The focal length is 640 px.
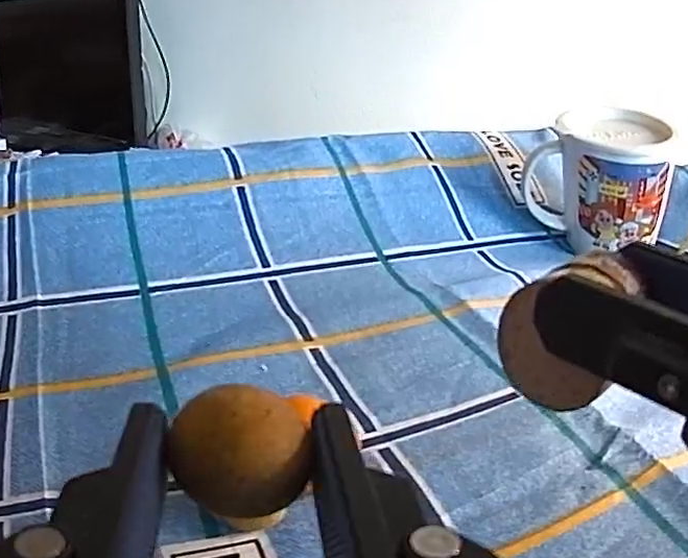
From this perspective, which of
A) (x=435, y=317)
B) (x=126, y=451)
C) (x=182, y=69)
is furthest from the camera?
(x=182, y=69)

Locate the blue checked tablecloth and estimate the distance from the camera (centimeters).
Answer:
[69,311], 33.6 centimeters

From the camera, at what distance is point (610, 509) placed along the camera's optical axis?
22.4 cm

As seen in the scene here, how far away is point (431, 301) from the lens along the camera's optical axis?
0.375m

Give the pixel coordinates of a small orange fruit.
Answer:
(306,407)

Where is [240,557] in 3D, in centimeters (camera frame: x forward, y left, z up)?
(20.2, 3.3, -9.6)

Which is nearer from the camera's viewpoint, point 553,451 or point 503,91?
point 553,451

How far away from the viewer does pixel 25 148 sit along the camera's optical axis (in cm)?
186.0

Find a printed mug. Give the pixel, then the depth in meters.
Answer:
[617, 180], 0.416 meters

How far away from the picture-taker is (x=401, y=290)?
389 mm

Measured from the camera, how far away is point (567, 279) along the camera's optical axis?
132mm

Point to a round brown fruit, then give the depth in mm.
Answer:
(241,449), 107 mm

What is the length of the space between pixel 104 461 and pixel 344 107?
1293mm

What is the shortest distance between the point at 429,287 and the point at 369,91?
1.080 meters

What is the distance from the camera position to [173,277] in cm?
37.4

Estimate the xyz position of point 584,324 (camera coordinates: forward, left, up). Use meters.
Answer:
(0.130, -0.052, -0.010)

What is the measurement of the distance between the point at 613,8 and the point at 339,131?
69.1 cm

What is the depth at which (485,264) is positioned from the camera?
436mm

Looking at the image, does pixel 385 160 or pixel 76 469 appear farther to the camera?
pixel 385 160

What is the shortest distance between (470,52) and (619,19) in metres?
0.323

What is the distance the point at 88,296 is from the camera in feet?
1.145
